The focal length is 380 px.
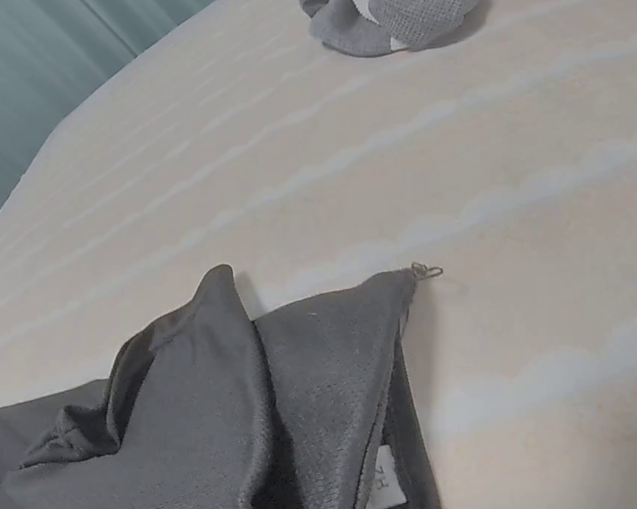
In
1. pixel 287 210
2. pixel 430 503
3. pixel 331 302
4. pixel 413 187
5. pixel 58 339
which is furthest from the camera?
pixel 58 339

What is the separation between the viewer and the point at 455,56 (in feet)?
0.817

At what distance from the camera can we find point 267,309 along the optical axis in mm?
183

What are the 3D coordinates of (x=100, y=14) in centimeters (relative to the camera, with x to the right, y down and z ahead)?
(-78.7, -97.6, 124.9)

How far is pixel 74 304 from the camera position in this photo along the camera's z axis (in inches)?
11.41

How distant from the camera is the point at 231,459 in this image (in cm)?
11.7

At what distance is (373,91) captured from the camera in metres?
0.265

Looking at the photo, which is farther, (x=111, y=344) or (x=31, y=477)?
(x=111, y=344)

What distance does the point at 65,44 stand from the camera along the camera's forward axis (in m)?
1.311

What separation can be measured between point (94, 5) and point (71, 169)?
1073 millimetres

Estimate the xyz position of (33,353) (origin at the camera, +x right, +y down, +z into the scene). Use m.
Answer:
(-0.257, 0.083, 0.279)

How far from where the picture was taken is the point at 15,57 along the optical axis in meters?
1.306

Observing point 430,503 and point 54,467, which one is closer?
point 430,503

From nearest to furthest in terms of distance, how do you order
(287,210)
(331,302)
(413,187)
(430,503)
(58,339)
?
(430,503)
(331,302)
(413,187)
(287,210)
(58,339)

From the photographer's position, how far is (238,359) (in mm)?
143

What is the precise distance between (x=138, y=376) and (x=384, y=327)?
4.94 inches

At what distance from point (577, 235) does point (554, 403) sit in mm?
66

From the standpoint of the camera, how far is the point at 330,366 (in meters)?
0.125

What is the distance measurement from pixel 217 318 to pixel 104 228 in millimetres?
258

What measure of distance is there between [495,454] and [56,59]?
6.321 feet

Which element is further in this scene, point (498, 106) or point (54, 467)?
point (498, 106)

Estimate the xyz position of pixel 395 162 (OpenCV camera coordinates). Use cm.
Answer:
(4.1, -4.9, 20.9)

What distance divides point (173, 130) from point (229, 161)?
0.173m
